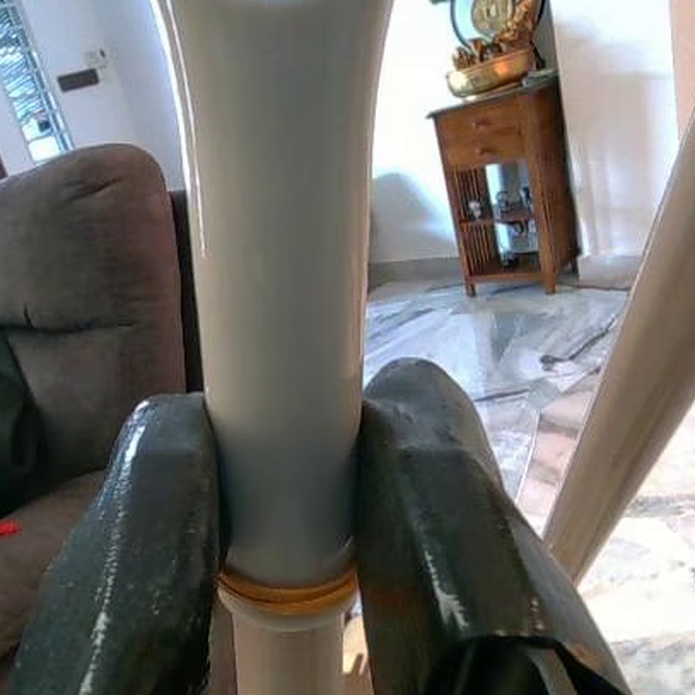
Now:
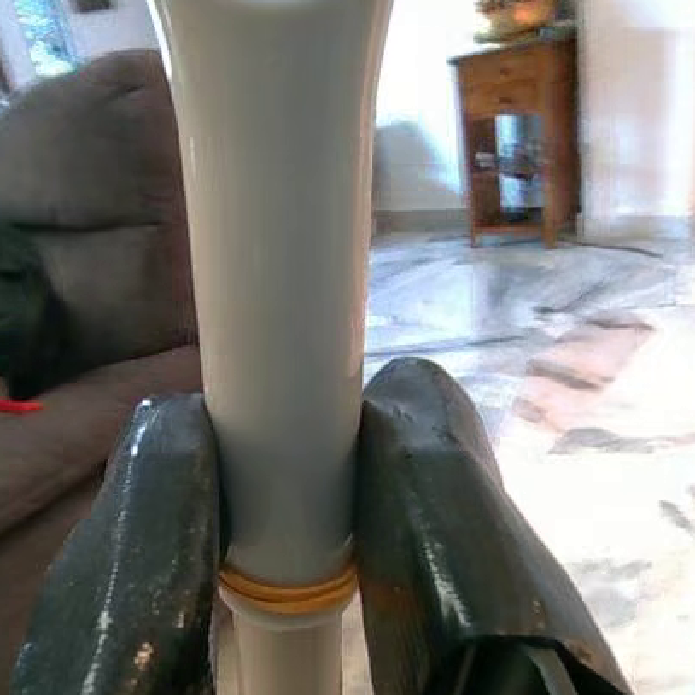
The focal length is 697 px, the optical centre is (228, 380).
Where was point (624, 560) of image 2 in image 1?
[664, 642]
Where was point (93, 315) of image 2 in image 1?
[71, 421]
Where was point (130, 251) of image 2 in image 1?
[104, 354]
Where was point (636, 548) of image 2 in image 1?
[675, 628]
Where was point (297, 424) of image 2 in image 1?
moved
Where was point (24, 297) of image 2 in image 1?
out of view
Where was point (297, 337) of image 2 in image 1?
moved
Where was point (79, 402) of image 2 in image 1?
[59, 518]
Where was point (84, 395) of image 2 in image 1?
[64, 510]
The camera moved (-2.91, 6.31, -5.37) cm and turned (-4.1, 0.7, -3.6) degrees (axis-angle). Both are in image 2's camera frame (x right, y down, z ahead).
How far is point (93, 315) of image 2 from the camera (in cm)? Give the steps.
Same point in image 1: (71, 421)
Lens distortion: small
Without the rotation = (71, 421) rotated by (4.1, -0.7, 3.6) degrees = (62, 361)
Disparity in y = 361 − 315 = 46 px
Pixels from centre = 361 − 380 = -19 px
Depth = (focal length × move down − pixels from centre × move ahead) / disparity = (697 × 6.31 − (-19) × (-5.37)) / 46 = (4398.07 − 102.03) / 46 = 4296.04 / 46 = 93.4 cm
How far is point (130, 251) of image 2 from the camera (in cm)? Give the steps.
Same point in image 1: (104, 354)
Lens distortion: small
Without the rotation = (104, 354) rotated by (4.1, -0.7, 3.6) degrees = (98, 296)
Disparity in y = 296 − 251 = 45 px
Pixels from centre = 296 − 380 = -84 px
Depth = (focal length × move down − pixels from centre × move ahead) / disparity = (697 × 6.31 − (-84) × (-5.37)) / 45 = (4398.07 − 451.08) / 45 = 3946.99 / 45 = 87.7 cm
